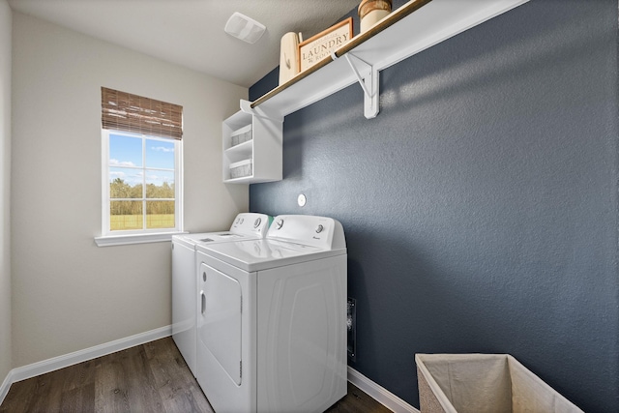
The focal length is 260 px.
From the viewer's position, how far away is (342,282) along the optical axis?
1541 mm

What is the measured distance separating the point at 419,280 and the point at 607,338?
644 mm

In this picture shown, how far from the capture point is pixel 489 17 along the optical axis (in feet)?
3.58

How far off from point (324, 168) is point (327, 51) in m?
0.72

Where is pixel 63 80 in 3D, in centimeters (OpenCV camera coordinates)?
(-172, -88, 184)

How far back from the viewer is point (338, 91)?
1748mm

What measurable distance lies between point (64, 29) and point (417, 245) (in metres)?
2.74

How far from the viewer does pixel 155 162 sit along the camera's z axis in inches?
90.7

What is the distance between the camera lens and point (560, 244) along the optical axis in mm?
941

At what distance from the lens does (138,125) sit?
2141mm

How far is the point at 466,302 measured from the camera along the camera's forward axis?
1181 mm

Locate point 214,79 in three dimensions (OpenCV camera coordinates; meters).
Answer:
(-0.92, -1.22, 2.54)

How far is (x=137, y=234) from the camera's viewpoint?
84.5 inches

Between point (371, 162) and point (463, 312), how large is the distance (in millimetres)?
894

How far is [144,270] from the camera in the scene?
2.18 metres

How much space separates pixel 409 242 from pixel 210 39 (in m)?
2.01

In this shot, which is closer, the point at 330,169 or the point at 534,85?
the point at 534,85

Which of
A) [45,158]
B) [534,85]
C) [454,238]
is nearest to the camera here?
[534,85]

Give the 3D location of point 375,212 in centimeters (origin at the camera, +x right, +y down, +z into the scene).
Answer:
(39, 3, 155)

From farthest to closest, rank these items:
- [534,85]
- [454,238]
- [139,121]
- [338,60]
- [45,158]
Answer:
[139,121] → [45,158] → [338,60] → [454,238] → [534,85]

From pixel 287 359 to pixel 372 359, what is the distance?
58 centimetres

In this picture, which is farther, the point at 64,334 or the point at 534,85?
the point at 64,334
